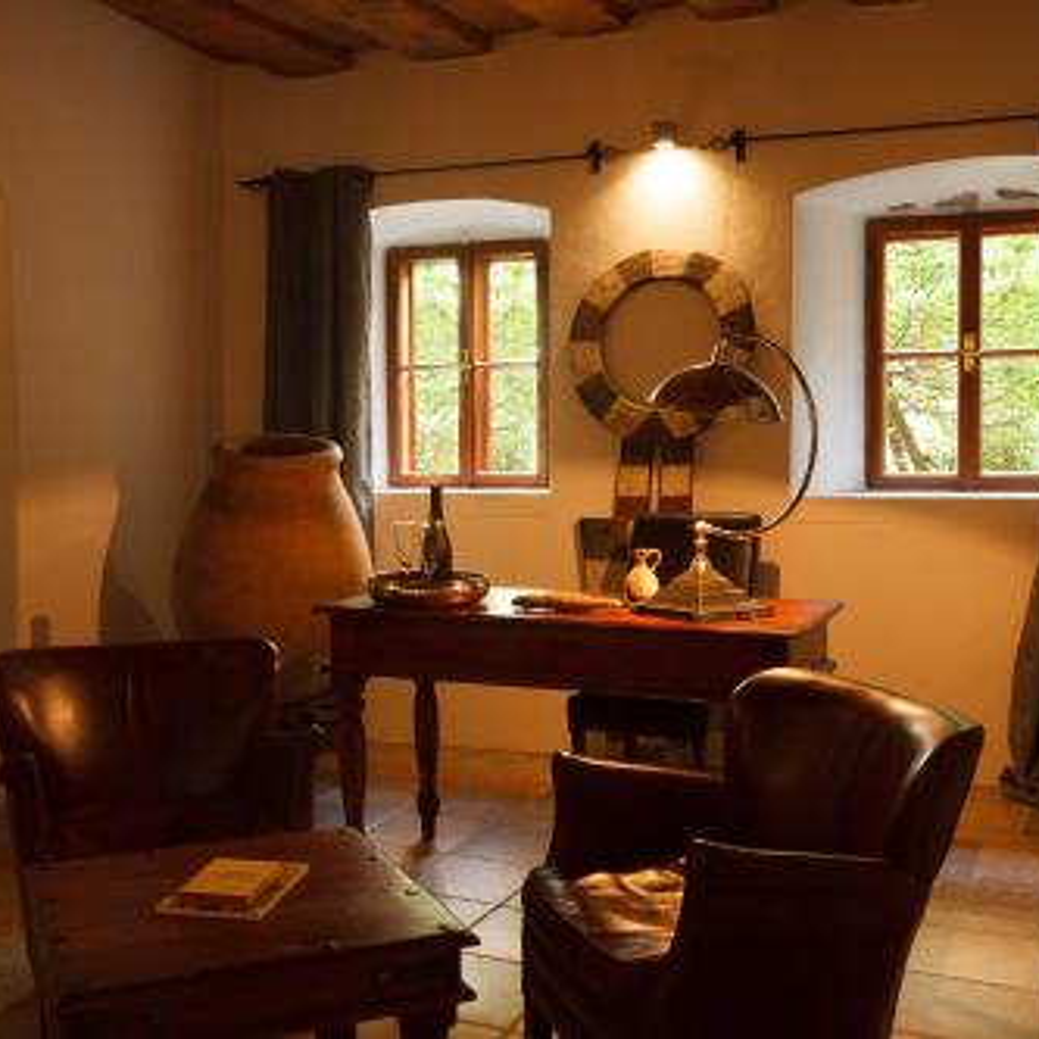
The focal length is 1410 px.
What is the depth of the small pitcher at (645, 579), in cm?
373.5
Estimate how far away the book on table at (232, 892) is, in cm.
219.5
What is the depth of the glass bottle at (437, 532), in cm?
398.8
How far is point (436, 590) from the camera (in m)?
3.904
